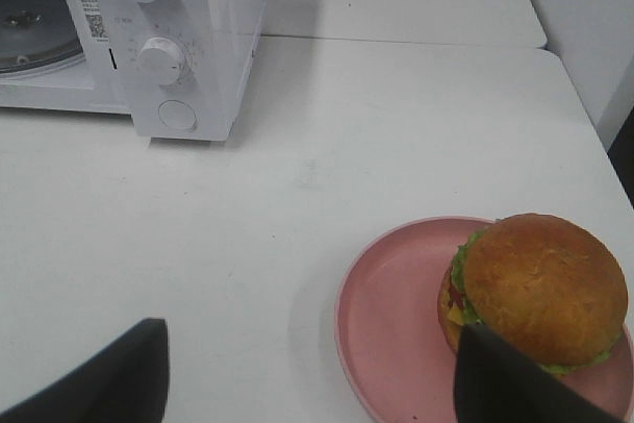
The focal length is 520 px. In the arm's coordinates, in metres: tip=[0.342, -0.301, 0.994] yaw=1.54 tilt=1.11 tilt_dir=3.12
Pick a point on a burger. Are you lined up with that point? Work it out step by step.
Burger: pixel (536, 288)
Where the gripper would land, going straight down: below the image
Offset right in the image: about 0.135 m
Offset up in the image: about 0.127 m
Image right, in the arm's axes = (cos(yaw), sin(yaw)) = (cos(1.54), sin(1.54)) = (0.031, 1.000)
Image up, in the arm's axes = (-sin(yaw), cos(yaw)) = (-1.000, 0.031)
Move = offset right * image right + offset up * image up = 0.135 * (0.031, 1.000) + 0.127 * (-1.000, 0.031) = (-0.123, 0.139) m
New position = tip + move = (0.342, -0.301) + (-0.123, 0.139) = (0.219, -0.162) m
Length of the move = sqrt((-0.123)^2 + 0.139^2) = 0.186 m
Lined up (within 0.02 m)? 0.186 >= 0.02, so no
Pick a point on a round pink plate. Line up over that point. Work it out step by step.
Round pink plate: pixel (385, 324)
Where the gripper would land, going straight down: below the image
Offset right in the image: about 0.056 m
Offset up in the image: about 0.157 m
Image right, in the arm's axes = (cos(yaw), sin(yaw)) = (cos(1.54), sin(1.54)) = (0.031, 1.000)
Image up, in the arm's axes = (-sin(yaw), cos(yaw)) = (-1.000, 0.031)
Move = offset right * image right + offset up * image up = 0.056 * (0.031, 1.000) + 0.157 * (-1.000, 0.031) = (-0.155, 0.061) m
New position = tip + move = (0.342, -0.301) + (-0.155, 0.061) = (0.187, -0.240) m
Length of the move = sqrt((-0.155)^2 + 0.061^2) = 0.167 m
Lined up before the move (within 0.02 m)? 0.167 >= 0.02, so no
